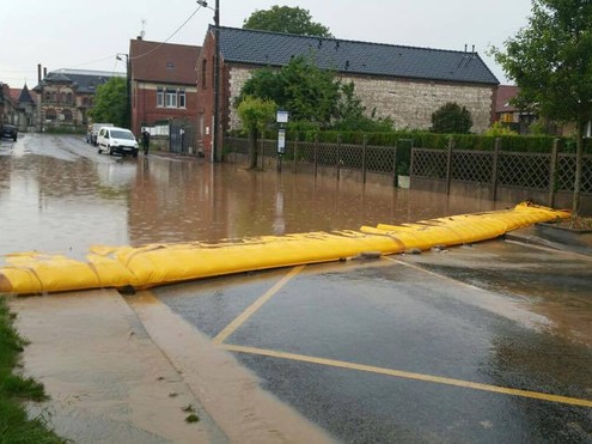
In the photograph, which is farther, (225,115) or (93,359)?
(225,115)

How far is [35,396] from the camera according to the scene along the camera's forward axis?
4.34 m

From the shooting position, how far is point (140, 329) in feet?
20.1

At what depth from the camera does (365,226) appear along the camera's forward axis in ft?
42.9

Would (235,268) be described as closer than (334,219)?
Yes

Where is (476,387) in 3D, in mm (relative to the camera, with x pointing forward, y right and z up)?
(4983, 1351, -1235)

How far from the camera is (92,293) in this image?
293 inches

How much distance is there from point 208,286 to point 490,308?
11.0 feet

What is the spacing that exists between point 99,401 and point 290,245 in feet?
18.4

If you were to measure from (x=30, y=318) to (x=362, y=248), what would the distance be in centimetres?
549

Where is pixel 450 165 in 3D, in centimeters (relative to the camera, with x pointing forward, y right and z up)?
(2135, 493, 180)

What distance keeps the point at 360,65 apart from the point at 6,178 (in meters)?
27.2

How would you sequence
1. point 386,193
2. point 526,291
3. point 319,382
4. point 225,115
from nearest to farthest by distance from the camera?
point 319,382
point 526,291
point 386,193
point 225,115

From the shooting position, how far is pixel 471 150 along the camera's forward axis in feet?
67.4

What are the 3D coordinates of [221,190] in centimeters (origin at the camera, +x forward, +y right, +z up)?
(2137, -233, 98)

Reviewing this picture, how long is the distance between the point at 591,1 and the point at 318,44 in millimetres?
33623

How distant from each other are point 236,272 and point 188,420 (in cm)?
478

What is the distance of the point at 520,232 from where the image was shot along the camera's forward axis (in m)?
13.2

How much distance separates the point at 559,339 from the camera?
6.29m

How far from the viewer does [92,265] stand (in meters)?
7.85

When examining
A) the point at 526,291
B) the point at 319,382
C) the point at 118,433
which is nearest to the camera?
the point at 118,433

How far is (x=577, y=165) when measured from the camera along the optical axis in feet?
45.0

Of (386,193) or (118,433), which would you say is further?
(386,193)
